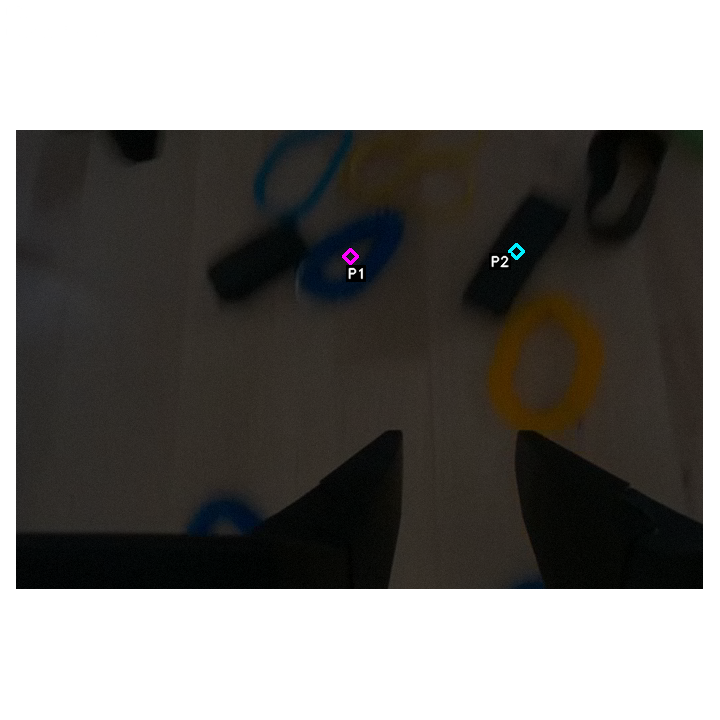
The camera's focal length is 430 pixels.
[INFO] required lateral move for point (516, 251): right
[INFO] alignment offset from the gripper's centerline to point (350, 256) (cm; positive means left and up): (4.5, 3.7)
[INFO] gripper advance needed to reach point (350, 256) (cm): 13.0
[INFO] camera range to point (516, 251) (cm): 18.3
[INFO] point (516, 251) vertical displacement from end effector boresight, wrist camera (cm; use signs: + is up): 4.2
